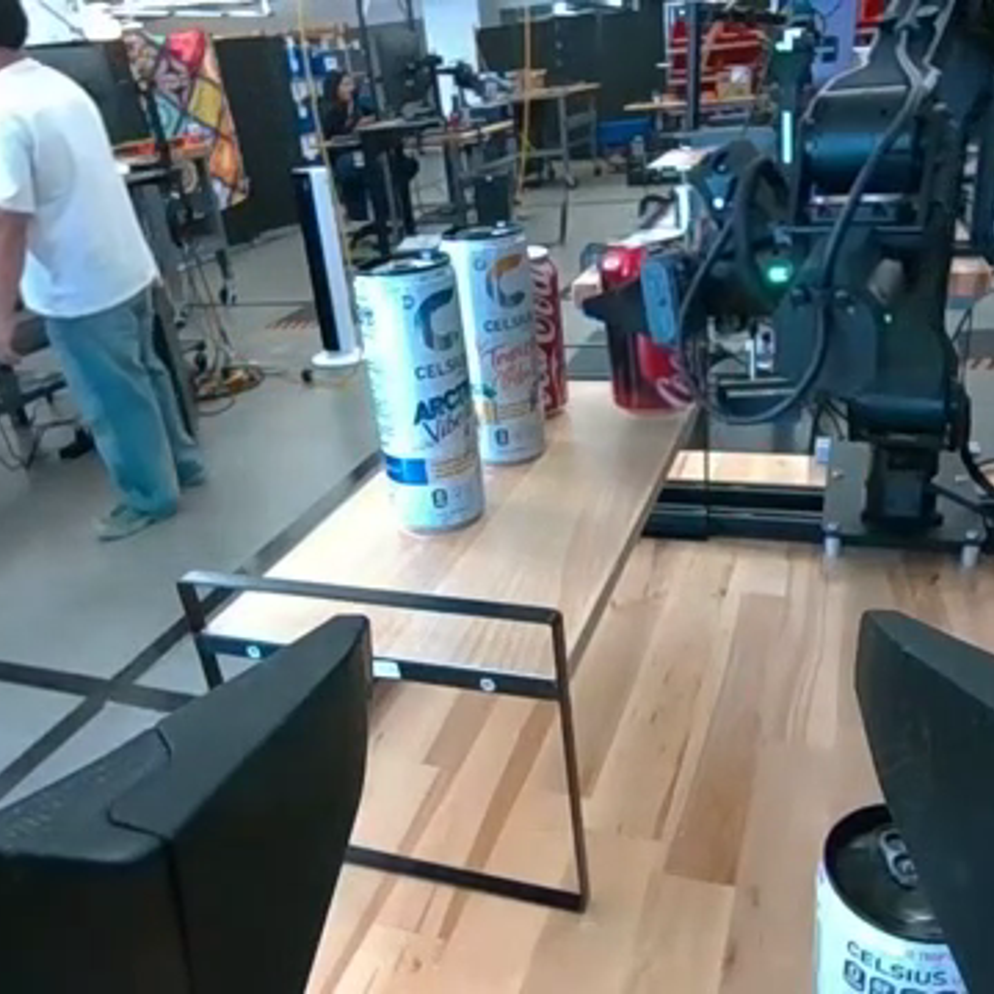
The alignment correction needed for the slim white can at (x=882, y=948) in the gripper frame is 9.4 centimeters to the right and 16.2 centimeters down.
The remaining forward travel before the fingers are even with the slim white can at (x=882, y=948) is 11.1 centimeters.
